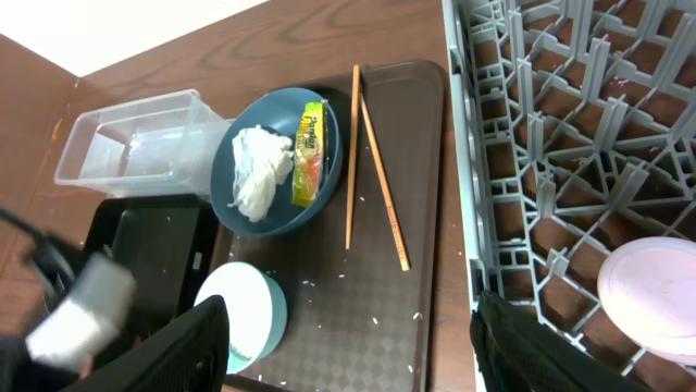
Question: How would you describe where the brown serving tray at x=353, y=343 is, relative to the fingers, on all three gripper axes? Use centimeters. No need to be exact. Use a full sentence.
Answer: The end effector reaches the brown serving tray with its fingertips after moving 1 centimetre right, 22 centimetres down and 20 centimetres forward.

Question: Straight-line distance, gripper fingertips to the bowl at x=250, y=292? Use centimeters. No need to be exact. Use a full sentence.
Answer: The separation between the fingertips and the bowl at x=250, y=292 measures 37 centimetres.

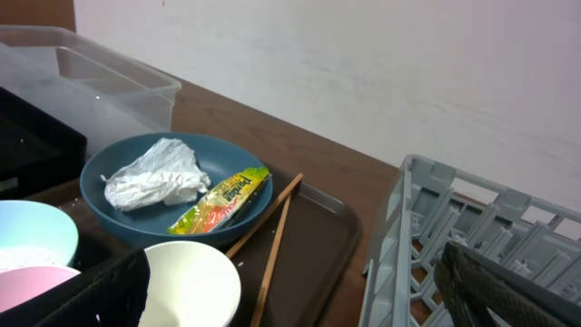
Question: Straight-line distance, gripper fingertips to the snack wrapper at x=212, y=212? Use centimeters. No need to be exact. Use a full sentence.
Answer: The separation between the fingertips and the snack wrapper at x=212, y=212 measures 24 centimetres.

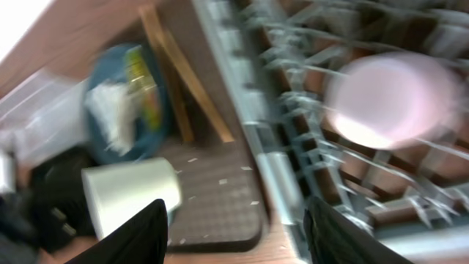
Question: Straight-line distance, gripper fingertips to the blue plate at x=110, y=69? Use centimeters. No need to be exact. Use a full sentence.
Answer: The separation between the fingertips and the blue plate measures 42 centimetres.

